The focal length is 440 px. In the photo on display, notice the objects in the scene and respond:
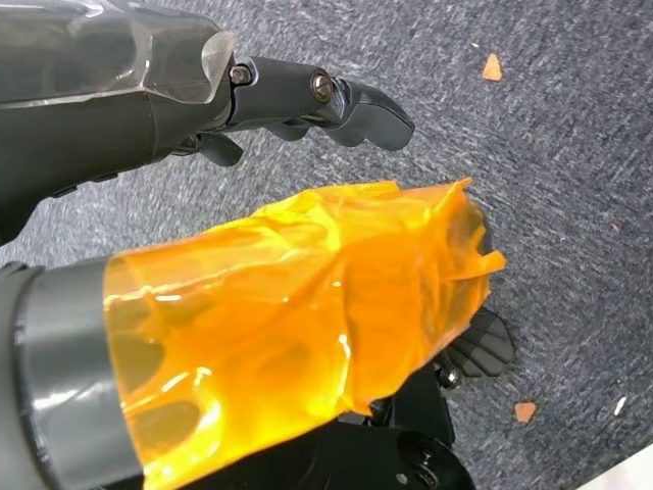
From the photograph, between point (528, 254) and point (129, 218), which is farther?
point (129, 218)

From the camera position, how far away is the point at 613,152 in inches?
21.28

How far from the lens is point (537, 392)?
0.588 meters

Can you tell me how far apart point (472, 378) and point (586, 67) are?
41.5 centimetres

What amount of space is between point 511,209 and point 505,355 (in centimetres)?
19.0

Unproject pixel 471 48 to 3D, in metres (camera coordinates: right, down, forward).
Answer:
(0.193, -0.263, 0.608)

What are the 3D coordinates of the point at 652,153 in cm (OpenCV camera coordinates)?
(36.4, -10.2, 52.3)

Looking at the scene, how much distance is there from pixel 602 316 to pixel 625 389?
8.7 cm

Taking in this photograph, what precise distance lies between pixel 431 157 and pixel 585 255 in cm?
22.9

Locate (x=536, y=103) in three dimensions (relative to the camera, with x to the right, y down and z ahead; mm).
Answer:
(261, -177, 575)

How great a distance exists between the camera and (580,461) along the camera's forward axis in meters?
0.569

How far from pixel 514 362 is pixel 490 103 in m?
0.342

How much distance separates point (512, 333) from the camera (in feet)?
1.960

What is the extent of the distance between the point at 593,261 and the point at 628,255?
34mm

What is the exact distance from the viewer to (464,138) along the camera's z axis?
0.617m

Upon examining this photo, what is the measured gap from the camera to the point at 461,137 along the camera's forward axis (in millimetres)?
619

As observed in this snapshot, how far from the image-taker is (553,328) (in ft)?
1.887

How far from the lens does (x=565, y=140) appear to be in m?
0.562

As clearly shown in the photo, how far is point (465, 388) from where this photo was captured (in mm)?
629

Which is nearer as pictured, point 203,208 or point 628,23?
point 628,23

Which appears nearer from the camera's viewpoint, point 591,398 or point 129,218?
point 591,398
